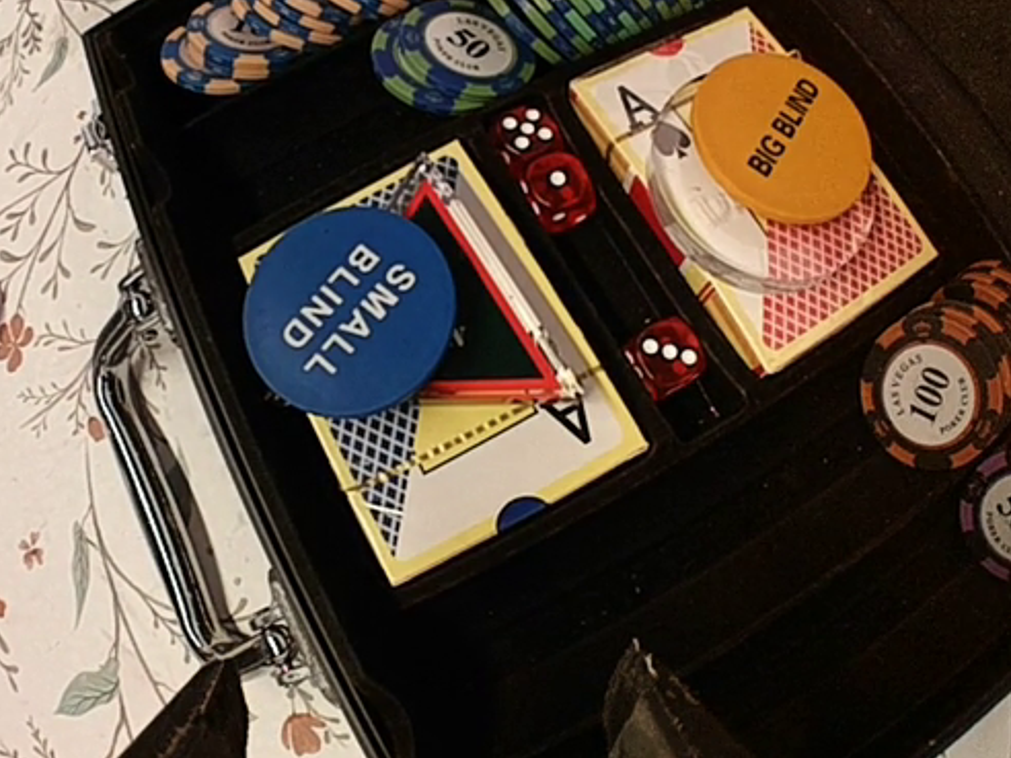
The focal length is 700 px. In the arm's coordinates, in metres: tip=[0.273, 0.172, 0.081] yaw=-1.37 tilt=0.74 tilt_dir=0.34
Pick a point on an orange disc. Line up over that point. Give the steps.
Orange disc: at (781, 138)
Going straight down, the gripper lands at: (463, 634)
Gap right in the picture ≈ 0.084 m
Gap up in the picture ≈ 0.110 m
Picture right, in the arm's axes = (cos(yaw), sin(yaw)) = (cos(-1.37), sin(-1.37)) = (0.199, -0.980)
Picture up, in the arm's axes = (-sin(yaw), cos(yaw)) = (0.980, 0.199)
Move = gap right * picture right + gap up * picture up = 0.084 * (0.199, -0.980) + 0.110 * (0.980, 0.199) = (0.125, -0.060) m
New position = tip + move = (0.273, 0.172) + (0.125, -0.060) = (0.398, 0.112) m
Distance to move = sqrt(0.125^2 + (-0.060)^2) = 0.139 m
Lined up already (within 0.02 m)? 0.139 >= 0.02, so no
